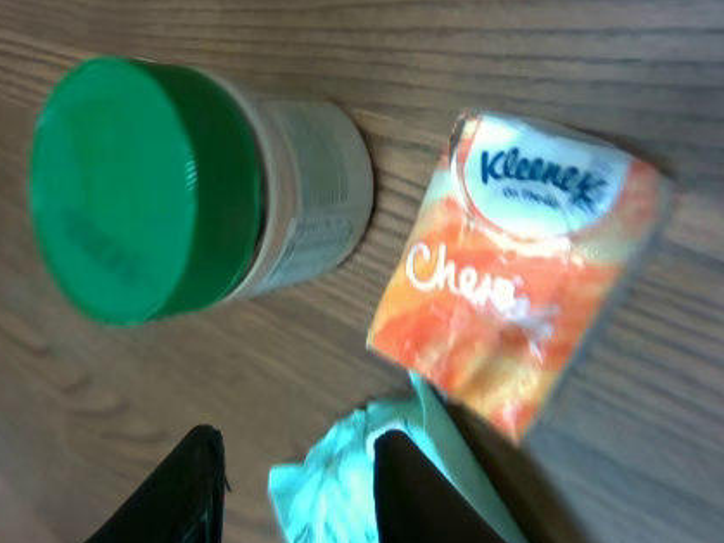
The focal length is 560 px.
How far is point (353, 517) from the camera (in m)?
0.181
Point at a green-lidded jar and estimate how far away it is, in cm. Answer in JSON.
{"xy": [146, 184], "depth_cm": 12.9}
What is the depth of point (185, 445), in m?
0.084
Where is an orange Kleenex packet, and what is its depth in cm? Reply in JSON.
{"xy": [517, 287], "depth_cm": 13.8}
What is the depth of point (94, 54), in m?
0.267
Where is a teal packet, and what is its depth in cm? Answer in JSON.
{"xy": [329, 459], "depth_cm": 19.6}
